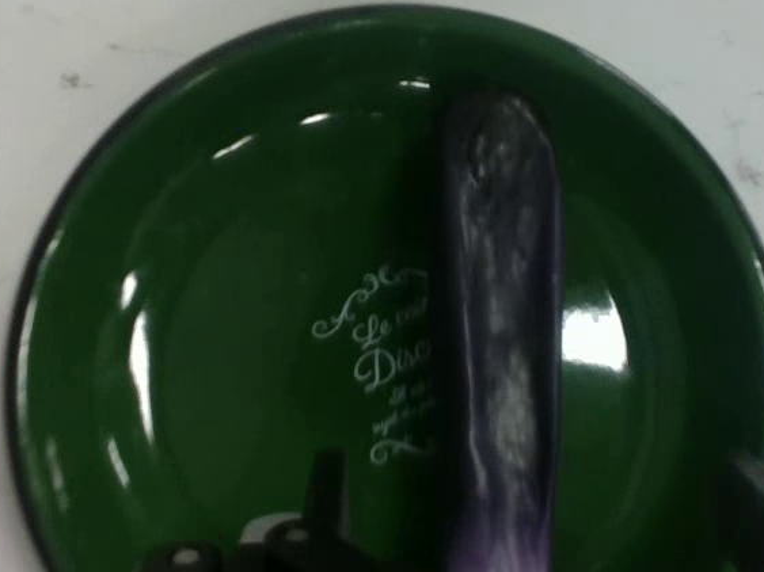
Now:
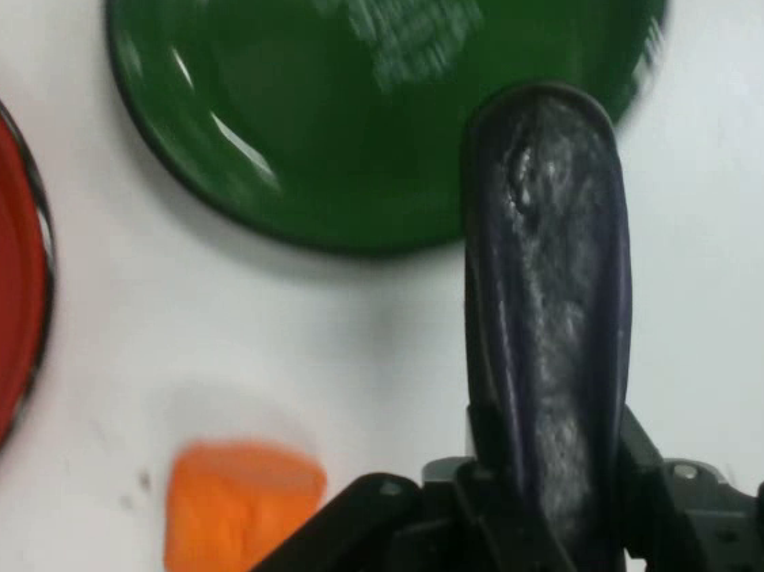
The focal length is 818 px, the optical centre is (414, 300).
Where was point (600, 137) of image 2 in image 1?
moved
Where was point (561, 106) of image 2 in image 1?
moved
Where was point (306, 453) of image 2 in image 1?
out of view
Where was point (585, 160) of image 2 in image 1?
moved
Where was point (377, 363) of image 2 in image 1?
out of view
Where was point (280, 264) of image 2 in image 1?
out of view
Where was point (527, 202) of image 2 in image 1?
moved
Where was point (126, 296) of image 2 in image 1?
out of view
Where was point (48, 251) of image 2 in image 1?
out of view
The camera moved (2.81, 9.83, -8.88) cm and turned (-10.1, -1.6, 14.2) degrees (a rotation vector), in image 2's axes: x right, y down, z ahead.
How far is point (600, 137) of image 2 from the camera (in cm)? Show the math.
Match in image 1: it moved, so can't triangulate
Depth ≈ 16.9 cm
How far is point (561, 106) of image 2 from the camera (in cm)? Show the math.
Match in image 1: it moved, so can't triangulate
Depth ≈ 16.7 cm
